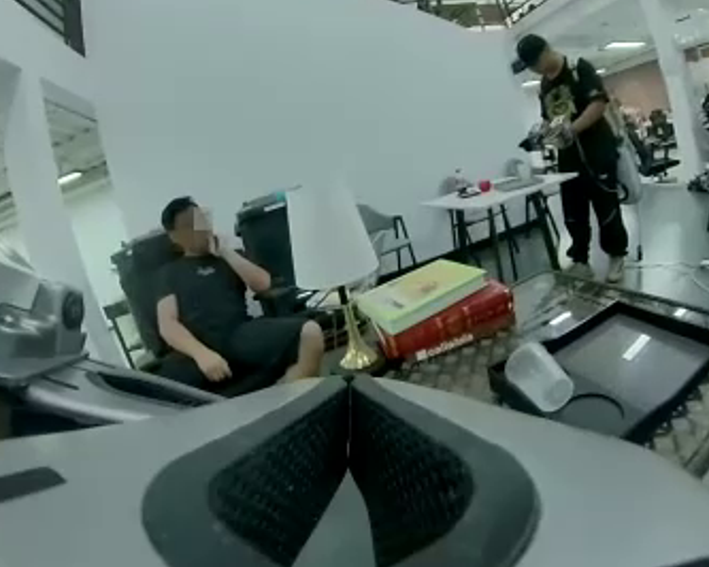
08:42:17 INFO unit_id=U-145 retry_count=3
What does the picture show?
Seen from above a gripper, a bright indoor space has a seated person, a standing person in a cap, and a table holding a white-shaded lamp, two stacked books and a clear plastic container lying on a black tray.

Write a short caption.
A gripper reaches toward a table with a lamp and books while two people are nearby.

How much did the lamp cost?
Can't tell from the photo.

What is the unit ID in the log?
U-145

Looking at this photo, what's the depth of the point at (537, 374) in meters? Number only.
0.40

